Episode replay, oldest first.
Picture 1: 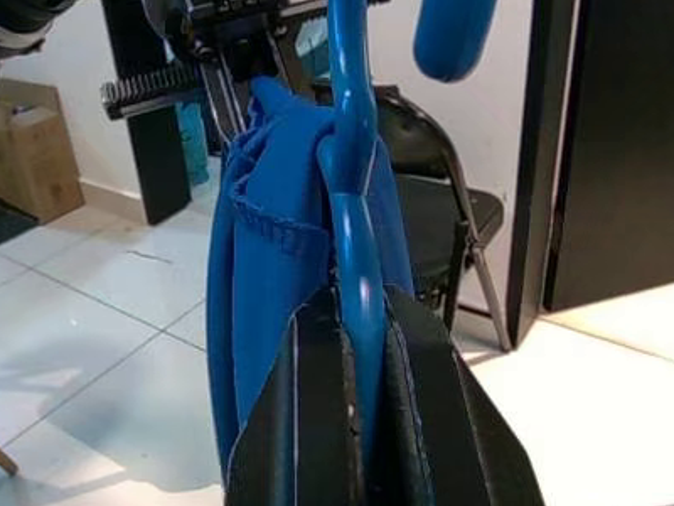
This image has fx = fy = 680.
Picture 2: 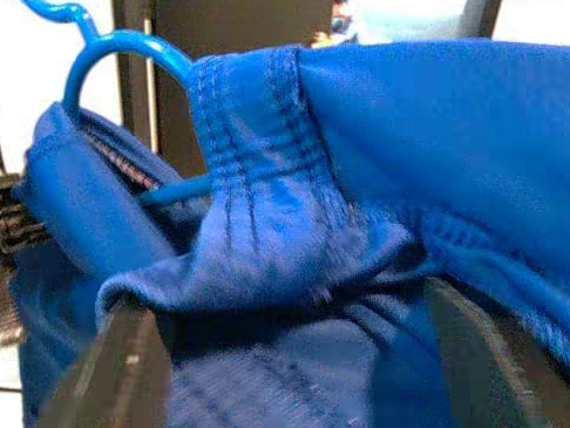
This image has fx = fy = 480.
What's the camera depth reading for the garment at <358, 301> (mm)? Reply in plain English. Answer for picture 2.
The depth of the garment at <358, 301> is 123mm.
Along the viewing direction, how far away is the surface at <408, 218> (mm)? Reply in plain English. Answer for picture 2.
The scene depth at the surface at <408, 218> is 117mm.
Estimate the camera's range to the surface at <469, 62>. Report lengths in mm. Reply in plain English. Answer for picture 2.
The camera is separated from the surface at <469, 62> by 96mm.
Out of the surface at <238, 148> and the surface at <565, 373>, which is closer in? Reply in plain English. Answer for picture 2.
The nearer to the camera, of the surface at <238, 148> and the surface at <565, 373>, is the surface at <565, 373>.
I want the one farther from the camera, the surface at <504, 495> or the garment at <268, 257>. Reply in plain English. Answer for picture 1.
Between the surface at <504, 495> and the garment at <268, 257>, the greater distance from the camera belongs to the garment at <268, 257>.
